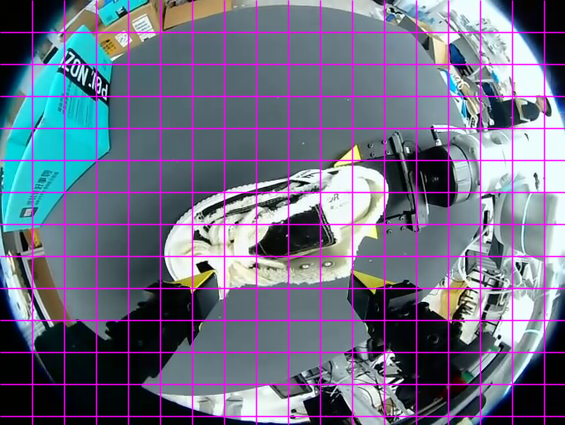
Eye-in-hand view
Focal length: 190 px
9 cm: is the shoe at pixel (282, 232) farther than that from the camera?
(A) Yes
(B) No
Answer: A
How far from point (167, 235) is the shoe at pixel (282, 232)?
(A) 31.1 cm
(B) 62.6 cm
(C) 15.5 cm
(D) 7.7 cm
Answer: C
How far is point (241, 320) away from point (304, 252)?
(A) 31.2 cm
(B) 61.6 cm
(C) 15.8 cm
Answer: C
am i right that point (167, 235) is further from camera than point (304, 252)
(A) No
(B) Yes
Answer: B
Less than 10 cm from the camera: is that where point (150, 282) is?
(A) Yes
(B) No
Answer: B
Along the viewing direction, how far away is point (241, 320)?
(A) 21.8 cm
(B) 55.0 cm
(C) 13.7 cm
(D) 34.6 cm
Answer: A
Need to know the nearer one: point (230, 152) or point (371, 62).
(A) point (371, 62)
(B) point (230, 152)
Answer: B
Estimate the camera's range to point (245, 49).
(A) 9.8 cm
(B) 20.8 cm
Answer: B
